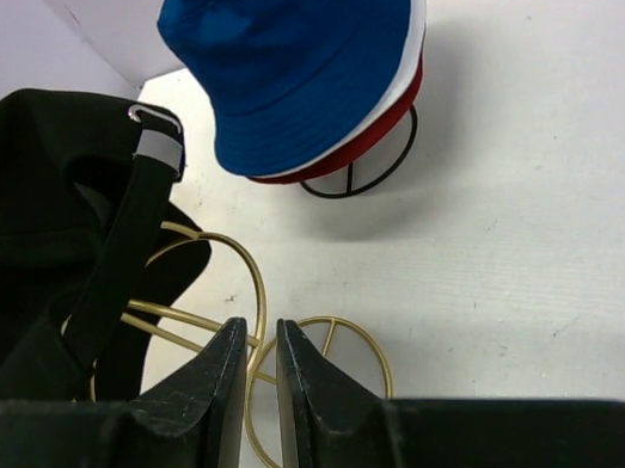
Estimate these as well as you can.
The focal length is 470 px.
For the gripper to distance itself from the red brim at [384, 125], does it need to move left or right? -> Left
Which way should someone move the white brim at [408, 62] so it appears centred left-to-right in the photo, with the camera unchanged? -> Left
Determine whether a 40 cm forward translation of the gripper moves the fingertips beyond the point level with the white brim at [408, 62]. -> Yes
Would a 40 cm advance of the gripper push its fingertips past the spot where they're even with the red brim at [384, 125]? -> Yes
